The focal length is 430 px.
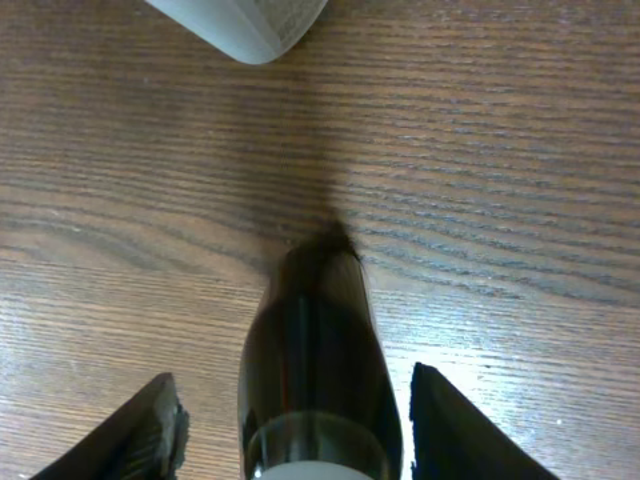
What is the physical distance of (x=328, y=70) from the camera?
13.6 centimetres

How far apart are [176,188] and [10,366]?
11.0cm

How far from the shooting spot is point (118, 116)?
14.1 cm

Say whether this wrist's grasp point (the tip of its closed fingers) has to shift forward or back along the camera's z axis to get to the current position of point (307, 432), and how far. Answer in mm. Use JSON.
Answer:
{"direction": "back", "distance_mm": 23}

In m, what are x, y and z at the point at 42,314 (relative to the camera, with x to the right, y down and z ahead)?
(-0.111, 0.030, 0.162)

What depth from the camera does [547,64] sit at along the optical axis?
0.440 ft

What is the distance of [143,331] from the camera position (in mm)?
162

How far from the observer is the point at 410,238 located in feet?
0.49

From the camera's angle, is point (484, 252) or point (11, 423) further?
point (11, 423)

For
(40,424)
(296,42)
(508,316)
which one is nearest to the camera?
(296,42)

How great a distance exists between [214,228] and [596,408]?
151 mm

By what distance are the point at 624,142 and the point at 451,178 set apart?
51 mm

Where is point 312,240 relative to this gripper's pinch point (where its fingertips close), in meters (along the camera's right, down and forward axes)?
(0.007, -0.034, 0.056)

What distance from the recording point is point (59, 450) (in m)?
0.18

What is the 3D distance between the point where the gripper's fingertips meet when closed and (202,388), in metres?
0.09

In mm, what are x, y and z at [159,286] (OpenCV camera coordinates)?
(-60, 17, 157)

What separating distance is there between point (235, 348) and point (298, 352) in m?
0.08

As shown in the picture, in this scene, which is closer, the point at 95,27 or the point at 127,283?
the point at 95,27

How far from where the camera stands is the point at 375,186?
145mm

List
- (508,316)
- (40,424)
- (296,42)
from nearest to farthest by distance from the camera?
(296,42) < (508,316) < (40,424)

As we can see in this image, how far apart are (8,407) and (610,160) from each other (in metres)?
0.25

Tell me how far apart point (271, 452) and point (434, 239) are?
97 mm

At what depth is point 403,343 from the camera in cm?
16.0

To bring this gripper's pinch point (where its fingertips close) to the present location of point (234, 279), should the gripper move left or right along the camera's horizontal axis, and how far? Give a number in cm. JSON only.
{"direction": "left", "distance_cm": 2.2}

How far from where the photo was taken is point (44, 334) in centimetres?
16.4

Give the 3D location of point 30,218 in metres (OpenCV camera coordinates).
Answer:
(-0.109, -0.008, 0.151)

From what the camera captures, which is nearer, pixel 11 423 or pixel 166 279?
pixel 166 279
